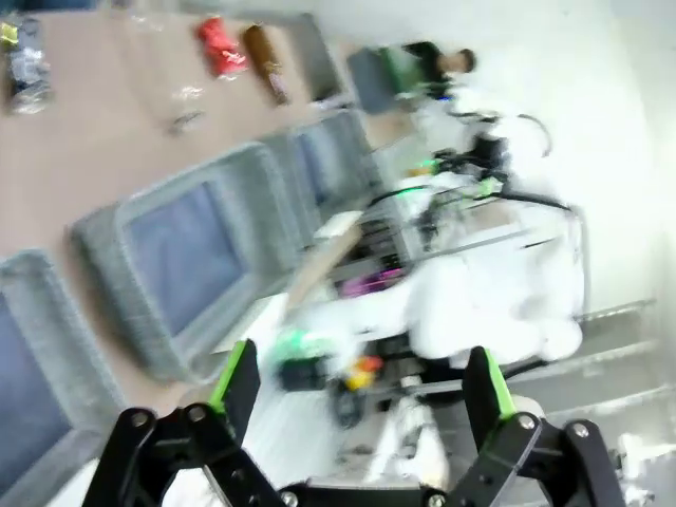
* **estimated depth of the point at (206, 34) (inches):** 22.8
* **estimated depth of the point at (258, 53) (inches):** 28.0
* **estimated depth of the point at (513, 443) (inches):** 3.2
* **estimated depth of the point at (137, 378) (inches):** 16.0
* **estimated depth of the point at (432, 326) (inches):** 31.0
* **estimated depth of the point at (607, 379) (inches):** 99.6
